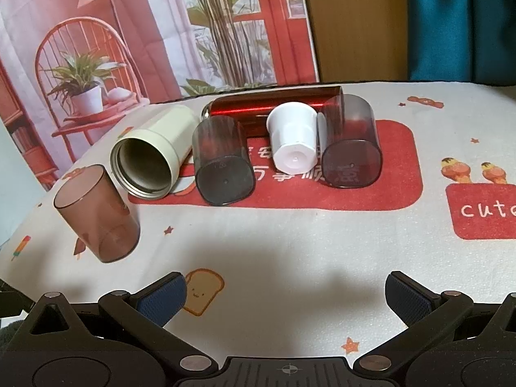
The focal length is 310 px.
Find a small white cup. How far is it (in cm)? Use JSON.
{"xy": [294, 140], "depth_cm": 31.0}
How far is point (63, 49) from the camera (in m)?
0.673
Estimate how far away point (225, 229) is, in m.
0.297
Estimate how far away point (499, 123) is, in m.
0.354
